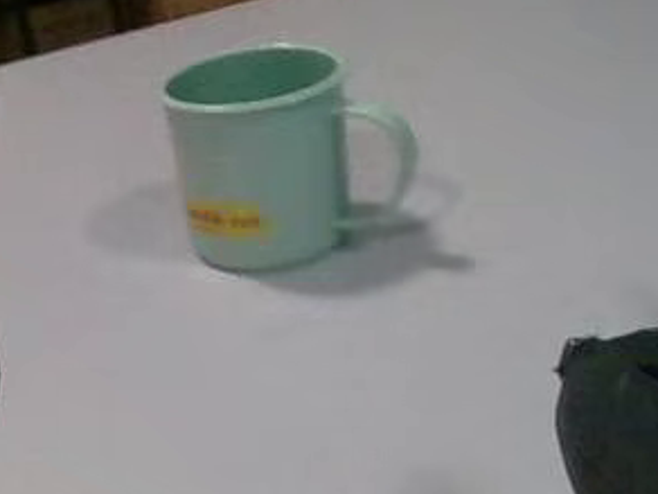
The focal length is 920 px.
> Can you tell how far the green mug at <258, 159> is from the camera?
0.355 meters.
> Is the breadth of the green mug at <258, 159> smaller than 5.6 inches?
Yes.
